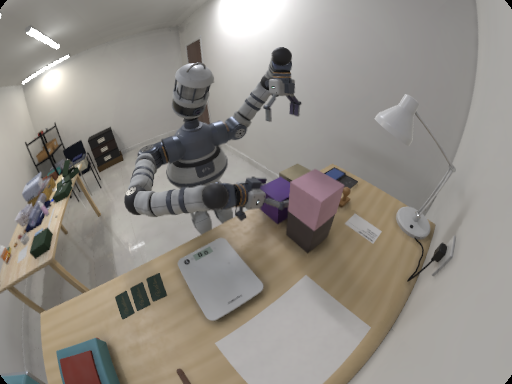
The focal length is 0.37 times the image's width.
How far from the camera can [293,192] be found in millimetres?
474

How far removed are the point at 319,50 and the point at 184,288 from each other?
167.2cm

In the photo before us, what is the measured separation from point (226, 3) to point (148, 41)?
234.0 cm

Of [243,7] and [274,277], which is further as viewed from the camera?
[243,7]

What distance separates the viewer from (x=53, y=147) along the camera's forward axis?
2.05m

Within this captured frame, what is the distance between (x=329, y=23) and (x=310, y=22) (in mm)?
182

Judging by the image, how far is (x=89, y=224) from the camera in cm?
185.1

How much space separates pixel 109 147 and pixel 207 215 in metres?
3.42

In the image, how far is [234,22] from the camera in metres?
1.63

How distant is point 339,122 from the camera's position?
4.351 feet

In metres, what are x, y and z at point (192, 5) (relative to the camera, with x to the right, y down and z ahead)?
(-0.997, -2.927, 1.820)

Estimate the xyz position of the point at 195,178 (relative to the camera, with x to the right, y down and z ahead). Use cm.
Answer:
(-28.1, -6.3, 85.0)

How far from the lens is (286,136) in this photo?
6.257ft

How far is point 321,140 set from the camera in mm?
1558

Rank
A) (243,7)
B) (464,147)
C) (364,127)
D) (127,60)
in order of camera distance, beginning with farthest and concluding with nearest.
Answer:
(127,60)
(243,7)
(364,127)
(464,147)

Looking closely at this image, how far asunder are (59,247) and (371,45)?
12.697ft

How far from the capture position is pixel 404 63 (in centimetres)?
70.0

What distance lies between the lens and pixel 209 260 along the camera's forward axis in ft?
1.67

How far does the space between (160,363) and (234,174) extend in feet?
7.78

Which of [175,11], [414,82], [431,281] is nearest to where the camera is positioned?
[431,281]

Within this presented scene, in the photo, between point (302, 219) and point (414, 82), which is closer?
point (302, 219)

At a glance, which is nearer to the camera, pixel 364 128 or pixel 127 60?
pixel 364 128

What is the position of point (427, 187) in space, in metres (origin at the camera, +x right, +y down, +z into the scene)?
(1.150, -0.030, 0.904)
